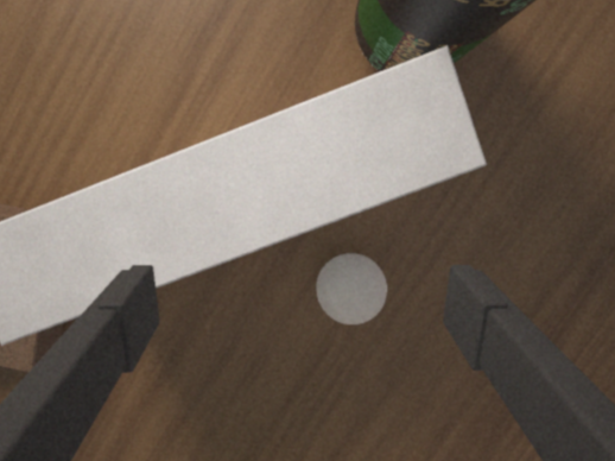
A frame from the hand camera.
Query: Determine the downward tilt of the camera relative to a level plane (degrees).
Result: 82 degrees.
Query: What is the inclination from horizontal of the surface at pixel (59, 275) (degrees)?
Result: 0 degrees.
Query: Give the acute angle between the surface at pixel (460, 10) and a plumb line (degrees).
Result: 0 degrees.
